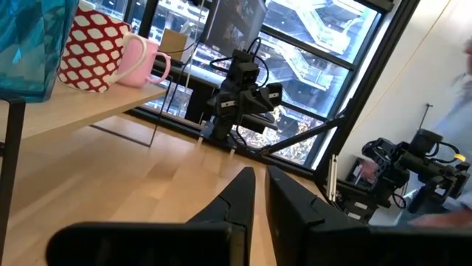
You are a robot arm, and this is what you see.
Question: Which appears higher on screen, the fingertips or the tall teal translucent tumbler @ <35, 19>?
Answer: In the photo, the tall teal translucent tumbler @ <35, 19> appears higher than the fingertips.

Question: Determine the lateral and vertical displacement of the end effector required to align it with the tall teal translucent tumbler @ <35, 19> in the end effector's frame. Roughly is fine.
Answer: In the gripper frame, pointing the fingers straight at the tall teal translucent tumbler @ <35, 19> calls for a shift of 8 in to the left and 3 in up.

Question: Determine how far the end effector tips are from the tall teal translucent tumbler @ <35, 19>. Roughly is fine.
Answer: The tall teal translucent tumbler @ <35, 19> is 10 in away.

